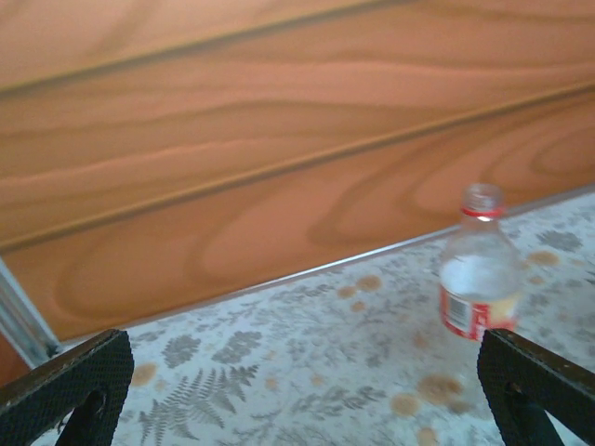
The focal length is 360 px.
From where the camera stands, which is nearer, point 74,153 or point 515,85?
point 74,153

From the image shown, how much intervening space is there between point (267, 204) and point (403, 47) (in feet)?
1.051

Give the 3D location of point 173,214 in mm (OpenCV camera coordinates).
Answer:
(-200, -13, 583)

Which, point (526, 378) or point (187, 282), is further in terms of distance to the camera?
point (187, 282)

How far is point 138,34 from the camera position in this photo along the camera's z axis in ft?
1.516

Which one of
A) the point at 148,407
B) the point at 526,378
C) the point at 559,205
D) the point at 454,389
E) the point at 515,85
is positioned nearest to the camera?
the point at 526,378

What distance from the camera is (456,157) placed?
2.102 feet

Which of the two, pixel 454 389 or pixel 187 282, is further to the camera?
pixel 187 282

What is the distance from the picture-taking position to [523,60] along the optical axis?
0.584m

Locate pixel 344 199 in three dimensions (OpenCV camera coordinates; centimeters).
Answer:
(8.0, -4.0, 63.2)

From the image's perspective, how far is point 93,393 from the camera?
8.3 centimetres

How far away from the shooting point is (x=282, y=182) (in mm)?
597

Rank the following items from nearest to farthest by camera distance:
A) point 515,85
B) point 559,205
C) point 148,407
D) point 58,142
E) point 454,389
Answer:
1. point 454,389
2. point 148,407
3. point 58,142
4. point 515,85
5. point 559,205

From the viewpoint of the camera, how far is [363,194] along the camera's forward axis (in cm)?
63.7

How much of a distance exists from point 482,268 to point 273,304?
366mm

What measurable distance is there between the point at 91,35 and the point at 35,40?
0.065 metres

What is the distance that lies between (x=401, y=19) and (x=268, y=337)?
1.631ft

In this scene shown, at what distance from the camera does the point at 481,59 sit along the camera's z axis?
57.1 centimetres

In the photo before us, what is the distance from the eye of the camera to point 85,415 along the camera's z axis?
82mm

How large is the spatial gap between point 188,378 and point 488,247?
40.4 cm

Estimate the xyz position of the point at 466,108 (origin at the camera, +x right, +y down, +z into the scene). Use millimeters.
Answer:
(281, -191, 603)

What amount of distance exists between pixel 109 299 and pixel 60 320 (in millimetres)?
91

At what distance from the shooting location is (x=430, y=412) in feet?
1.234
